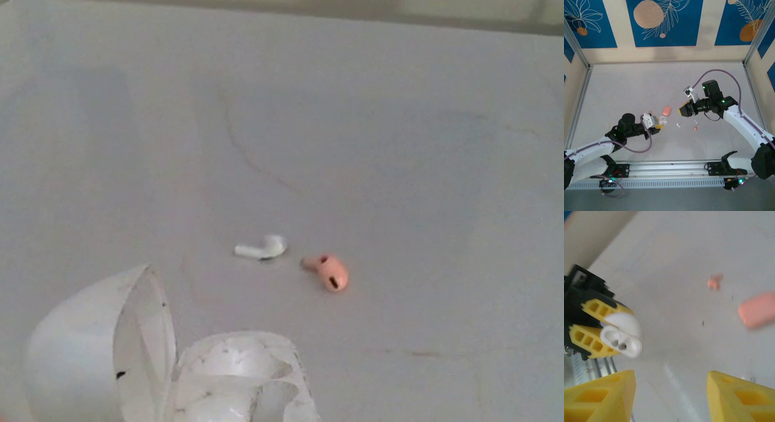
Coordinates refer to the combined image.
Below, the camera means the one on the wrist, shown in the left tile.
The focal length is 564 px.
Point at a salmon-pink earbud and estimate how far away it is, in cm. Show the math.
Pixel: (327, 271)
Endpoints: (314, 256), (346, 287)
Apparent size = √((346 - 314)² + (287 - 256)²) = 45 px
Physical size ≈ 2.4 cm
Distance from the camera = focal length × physical size / apparent size = 564 × 2.4 / 45 = 30.1 cm
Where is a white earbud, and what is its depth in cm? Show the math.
Pixel: (263, 252)
Endpoints: (241, 256), (286, 242)
Apparent size = √((286 - 241)² + (256 - 242)²) = 47 px
Physical size ≈ 2.9 cm
Distance from the camera = focal length × physical size / apparent size = 564 × 2.9 / 47 = 34.8 cm
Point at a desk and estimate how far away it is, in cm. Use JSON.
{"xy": [474, 127], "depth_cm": 43.3}
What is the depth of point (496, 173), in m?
0.390
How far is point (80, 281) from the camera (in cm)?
33.6
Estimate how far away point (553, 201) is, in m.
0.363
